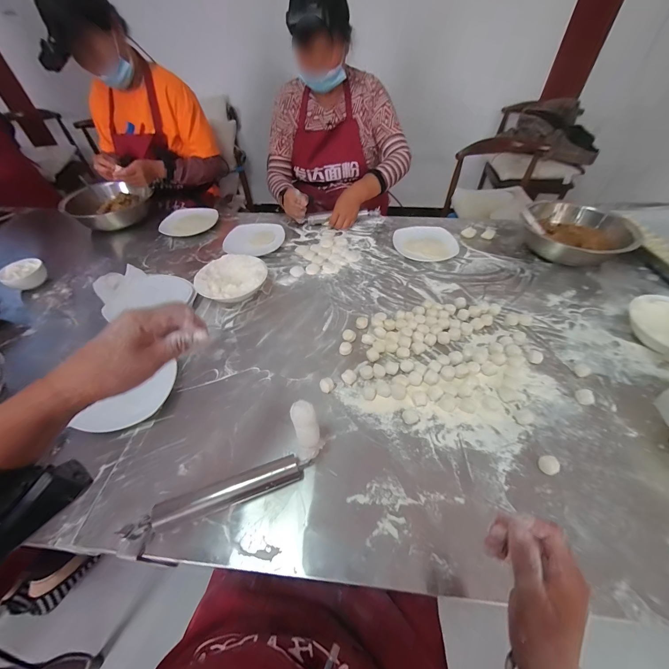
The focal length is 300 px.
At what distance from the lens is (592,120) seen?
1.611 metres

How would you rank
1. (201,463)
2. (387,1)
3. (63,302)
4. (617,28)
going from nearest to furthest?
(201,463) < (63,302) < (617,28) < (387,1)

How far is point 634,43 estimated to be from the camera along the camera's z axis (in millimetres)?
1387

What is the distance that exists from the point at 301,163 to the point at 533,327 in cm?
89.7

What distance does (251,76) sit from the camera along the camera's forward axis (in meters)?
1.765

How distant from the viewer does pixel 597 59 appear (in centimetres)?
144.8

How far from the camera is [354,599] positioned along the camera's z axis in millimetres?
441

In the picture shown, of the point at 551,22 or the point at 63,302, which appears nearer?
the point at 63,302

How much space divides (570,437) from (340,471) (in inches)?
15.44

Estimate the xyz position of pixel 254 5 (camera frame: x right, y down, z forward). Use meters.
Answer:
(-0.413, -1.702, 1.559)

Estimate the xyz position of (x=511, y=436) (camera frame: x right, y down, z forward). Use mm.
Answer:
(300, 174, 510)

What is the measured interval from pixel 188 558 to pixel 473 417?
48.7cm

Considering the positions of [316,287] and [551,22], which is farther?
[551,22]

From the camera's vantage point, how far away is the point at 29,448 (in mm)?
235

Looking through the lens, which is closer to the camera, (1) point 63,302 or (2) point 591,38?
(1) point 63,302

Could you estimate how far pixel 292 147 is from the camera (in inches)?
41.38

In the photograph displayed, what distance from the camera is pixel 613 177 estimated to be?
1718 mm

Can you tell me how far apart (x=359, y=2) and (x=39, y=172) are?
71.40 inches

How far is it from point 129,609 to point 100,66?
1520 millimetres

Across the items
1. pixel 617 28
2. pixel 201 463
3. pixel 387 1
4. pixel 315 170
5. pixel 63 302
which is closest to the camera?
pixel 201 463

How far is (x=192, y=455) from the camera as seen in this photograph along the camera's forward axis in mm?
493

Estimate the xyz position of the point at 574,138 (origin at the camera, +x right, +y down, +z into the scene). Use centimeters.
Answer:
(114.4, -93.7, 143.9)

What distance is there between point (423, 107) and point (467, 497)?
7.187 feet
